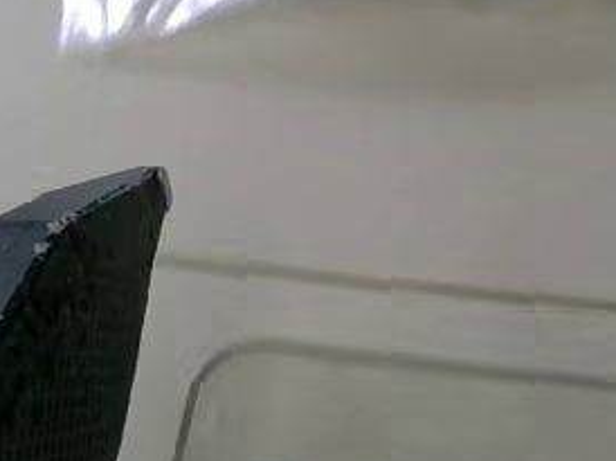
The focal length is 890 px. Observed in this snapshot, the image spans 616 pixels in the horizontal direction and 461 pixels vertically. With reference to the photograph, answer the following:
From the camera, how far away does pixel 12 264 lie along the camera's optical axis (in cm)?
7.2

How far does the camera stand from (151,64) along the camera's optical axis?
0.309 meters

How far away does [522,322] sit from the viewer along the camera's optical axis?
239 mm

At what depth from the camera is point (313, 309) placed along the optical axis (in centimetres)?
23.9

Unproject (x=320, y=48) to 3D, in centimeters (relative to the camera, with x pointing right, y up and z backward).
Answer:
(0.5, 6.7, -32.0)

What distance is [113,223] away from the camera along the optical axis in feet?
0.286

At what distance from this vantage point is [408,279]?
248mm

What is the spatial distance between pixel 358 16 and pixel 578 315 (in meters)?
0.151

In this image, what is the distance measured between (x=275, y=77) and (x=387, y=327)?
111mm

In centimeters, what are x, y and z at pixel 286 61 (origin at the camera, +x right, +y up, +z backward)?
(-0.7, 6.1, -31.4)

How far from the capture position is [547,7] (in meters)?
0.348

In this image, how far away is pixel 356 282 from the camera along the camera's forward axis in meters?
0.247

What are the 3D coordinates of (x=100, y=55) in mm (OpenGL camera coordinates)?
(-72, 62, -312)

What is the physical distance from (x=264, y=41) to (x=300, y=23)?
1.8cm

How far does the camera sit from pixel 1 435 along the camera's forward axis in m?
0.066
